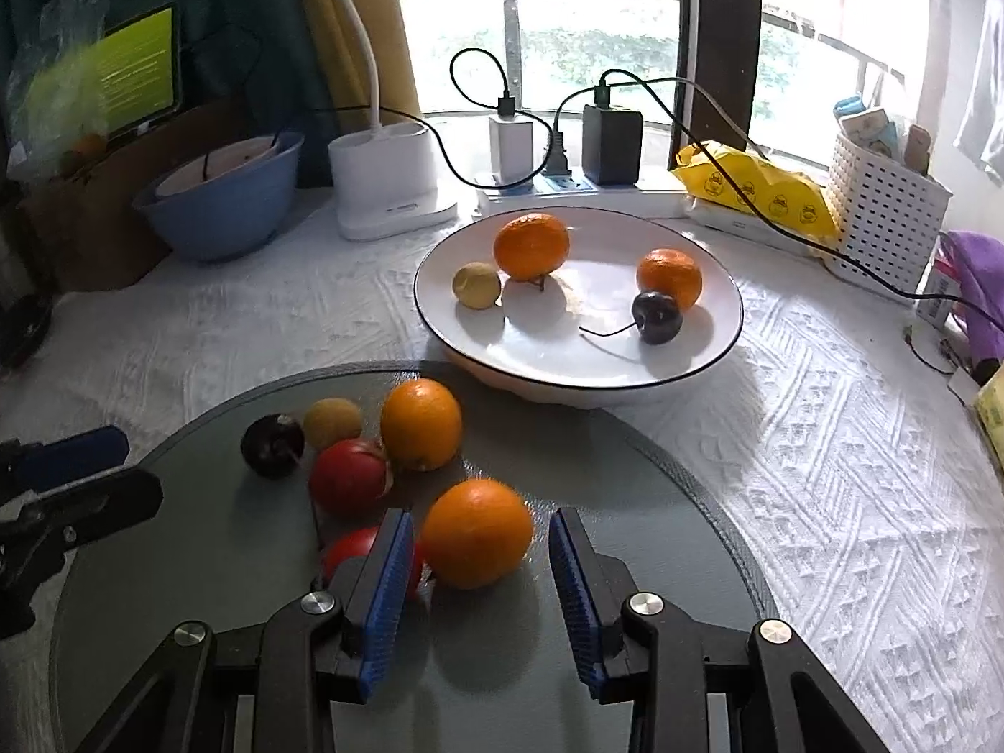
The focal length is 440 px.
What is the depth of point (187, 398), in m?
0.218
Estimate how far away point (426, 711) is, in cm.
11.4
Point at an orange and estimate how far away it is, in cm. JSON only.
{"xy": [476, 535], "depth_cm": 12.6}
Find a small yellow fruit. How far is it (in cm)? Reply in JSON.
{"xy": [476, 285], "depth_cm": 23.3}
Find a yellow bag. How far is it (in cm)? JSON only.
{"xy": [788, 197], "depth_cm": 25.8}
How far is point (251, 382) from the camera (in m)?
0.225
